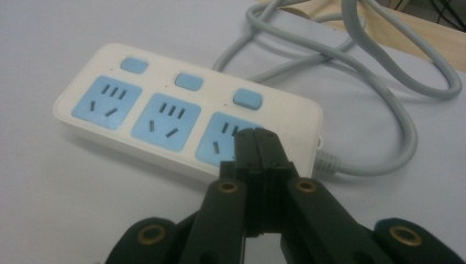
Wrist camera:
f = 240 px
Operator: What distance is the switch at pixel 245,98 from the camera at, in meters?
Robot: Around 0.155 meters
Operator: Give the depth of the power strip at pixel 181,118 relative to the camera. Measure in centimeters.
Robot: Around 14.9 centimeters
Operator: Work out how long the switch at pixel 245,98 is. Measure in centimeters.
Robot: Around 1.9 centimeters
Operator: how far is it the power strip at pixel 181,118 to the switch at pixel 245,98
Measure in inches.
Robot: Around 1.7 inches
